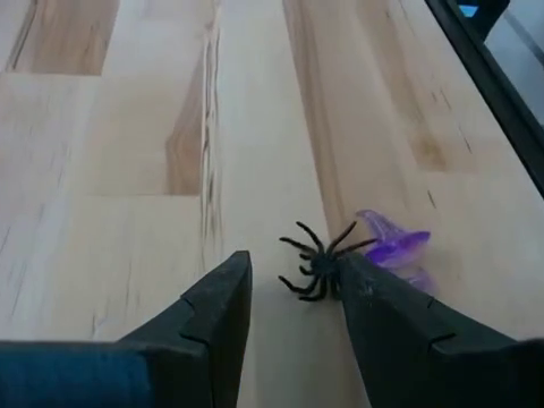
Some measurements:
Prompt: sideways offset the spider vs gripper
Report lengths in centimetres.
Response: 0.8 right

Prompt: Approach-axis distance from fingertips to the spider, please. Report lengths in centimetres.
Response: 1.0

